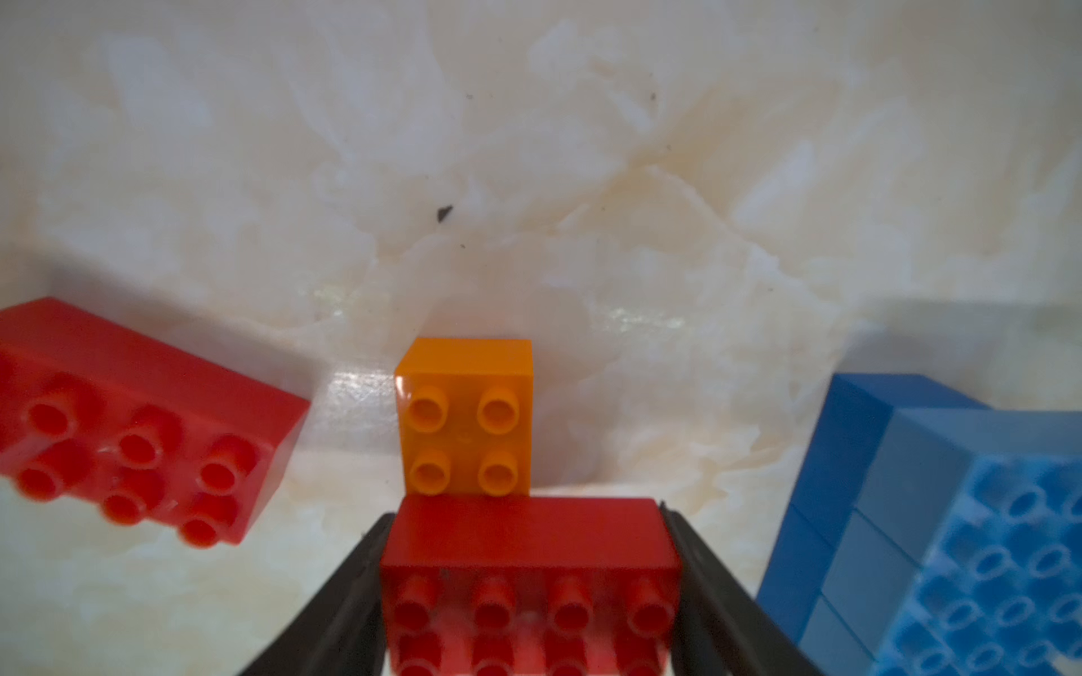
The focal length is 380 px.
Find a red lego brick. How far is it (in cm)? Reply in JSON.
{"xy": [531, 562], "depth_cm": 7.4}
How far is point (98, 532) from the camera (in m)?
0.11
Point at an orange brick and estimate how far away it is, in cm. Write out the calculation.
Location: (465, 418)
Edge pixels: (398, 415), (532, 418)
Size in the image = sqrt((532 - 398)^2 + (418 - 415)^2) = 134 px
Actual size: about 2.9 cm
Distance = focal length * actual size / size in the image = 380 * 2.9 / 134 = 8.2 cm
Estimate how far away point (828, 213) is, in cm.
10.1
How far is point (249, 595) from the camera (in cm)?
12.3
